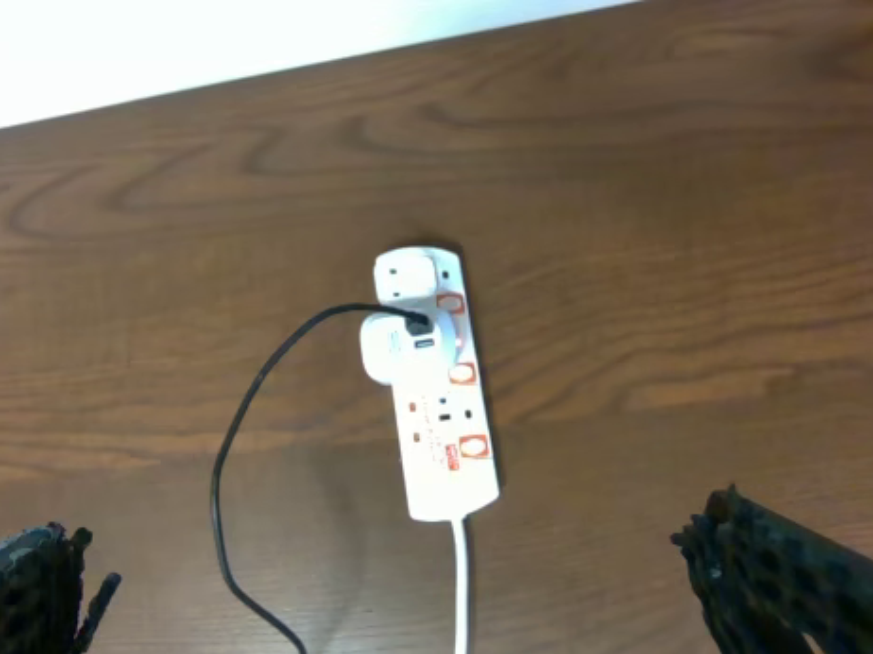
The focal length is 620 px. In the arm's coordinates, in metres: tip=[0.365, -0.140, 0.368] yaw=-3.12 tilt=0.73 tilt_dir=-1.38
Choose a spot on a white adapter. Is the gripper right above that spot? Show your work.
White adapter: pixel (420, 360)
Going straight down, the gripper lands at: (445, 529)
Gap right in the picture ≈ -0.012 m
Gap up in the picture ≈ 0.114 m
Picture right, in the arm's axes = (cos(yaw), sin(yaw)) = (cos(-3.12), sin(-3.12)) = (-1.000, -0.022)
Picture up, in the arm's axes = (-sin(yaw), cos(yaw)) = (0.022, -1.000)
Move = gap right × picture right + gap up × picture up = -0.012 × (-1.000, -0.022) + 0.114 × (0.022, -1.000) = (0.015, -0.114) m
Goal = tip + move = (0.365, -0.140) + (0.015, -0.114) = (0.380, -0.254) m
Length of the move = √(0.015² + (-0.114)²) = 0.115 m
Lined up (within 0.02 m)? 0.115 ≥ 0.02, so no
